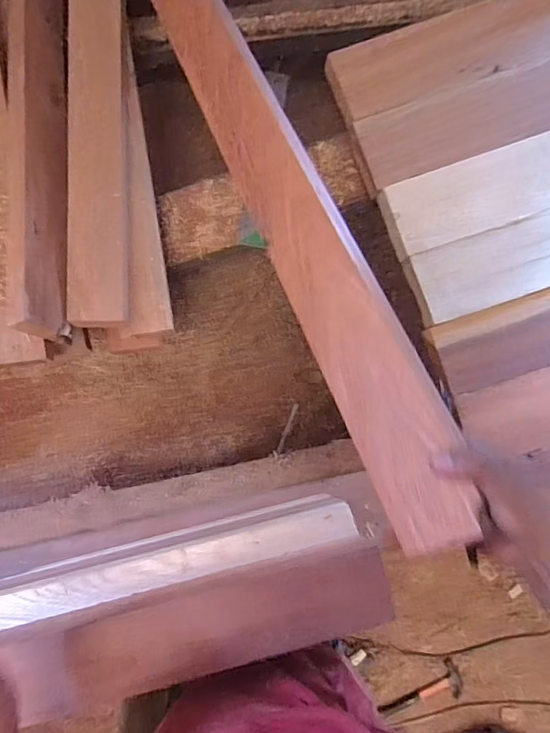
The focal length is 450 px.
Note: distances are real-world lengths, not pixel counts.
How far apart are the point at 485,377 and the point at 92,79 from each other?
2.332 ft

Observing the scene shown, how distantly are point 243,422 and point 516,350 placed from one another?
522 millimetres

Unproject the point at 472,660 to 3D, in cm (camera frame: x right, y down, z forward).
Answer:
(60.2, 90.2, 139.3)

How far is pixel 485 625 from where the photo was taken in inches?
55.04

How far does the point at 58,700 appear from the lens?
1.270 feet

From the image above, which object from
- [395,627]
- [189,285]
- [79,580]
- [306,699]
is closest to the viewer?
[306,699]

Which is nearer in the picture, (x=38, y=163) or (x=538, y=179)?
(x=38, y=163)

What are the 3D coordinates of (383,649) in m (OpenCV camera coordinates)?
(0.319, 0.841, 1.329)

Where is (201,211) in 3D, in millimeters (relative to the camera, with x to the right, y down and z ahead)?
(-119, -245, 721)

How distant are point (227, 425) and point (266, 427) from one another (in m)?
0.091

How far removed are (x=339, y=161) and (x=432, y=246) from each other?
0.211 meters

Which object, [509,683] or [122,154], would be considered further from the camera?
[509,683]

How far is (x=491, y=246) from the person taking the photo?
0.688 m

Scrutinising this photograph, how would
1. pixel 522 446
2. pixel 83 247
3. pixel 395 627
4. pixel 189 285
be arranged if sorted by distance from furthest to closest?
pixel 395 627 → pixel 189 285 → pixel 522 446 → pixel 83 247

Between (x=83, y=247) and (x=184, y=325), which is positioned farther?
(x=184, y=325)

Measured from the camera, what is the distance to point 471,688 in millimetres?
1382

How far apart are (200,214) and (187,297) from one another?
0.235 m

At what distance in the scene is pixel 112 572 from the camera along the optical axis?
1.576 ft

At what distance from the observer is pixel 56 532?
0.674 meters

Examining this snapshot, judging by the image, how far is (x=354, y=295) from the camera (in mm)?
412

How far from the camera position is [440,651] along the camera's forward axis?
137.4 centimetres

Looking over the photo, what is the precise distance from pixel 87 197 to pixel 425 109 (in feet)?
1.703

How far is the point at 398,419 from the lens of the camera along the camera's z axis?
0.379m
